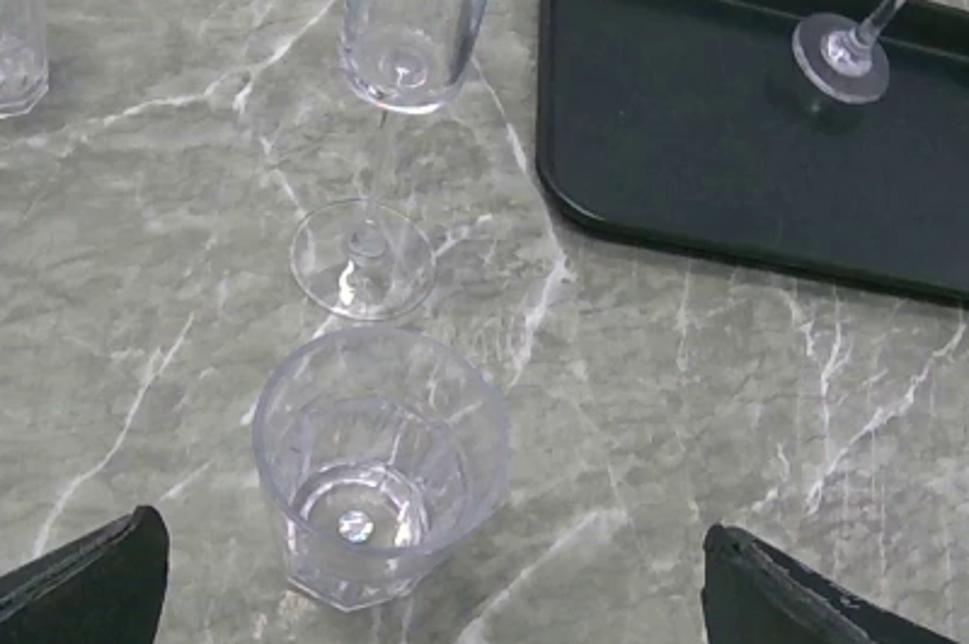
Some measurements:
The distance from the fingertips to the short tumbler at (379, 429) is 26 cm.
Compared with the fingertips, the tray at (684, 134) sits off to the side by 12 cm to the right.
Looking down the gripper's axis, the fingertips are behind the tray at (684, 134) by 39 cm.
